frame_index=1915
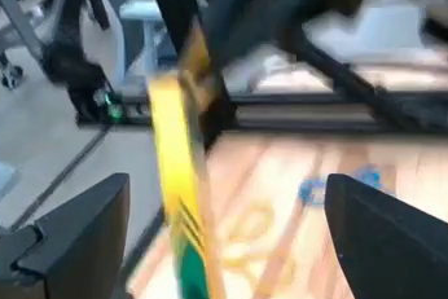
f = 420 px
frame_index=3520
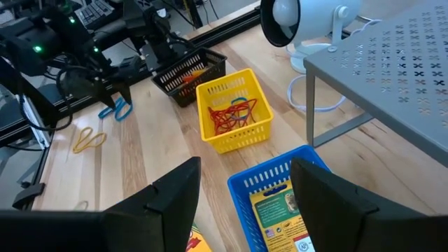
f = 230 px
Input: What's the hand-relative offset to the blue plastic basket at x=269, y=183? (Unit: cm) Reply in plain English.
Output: The blue plastic basket at x=269, y=183 is 5.0 centimeters to the right, 12.1 centimeters down and 15.9 centimeters forward.
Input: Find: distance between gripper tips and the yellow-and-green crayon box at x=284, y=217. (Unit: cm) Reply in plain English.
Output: 19.1 centimeters.
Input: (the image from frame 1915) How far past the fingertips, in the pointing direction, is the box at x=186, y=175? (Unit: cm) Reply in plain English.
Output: Around 2.6 centimeters to go.
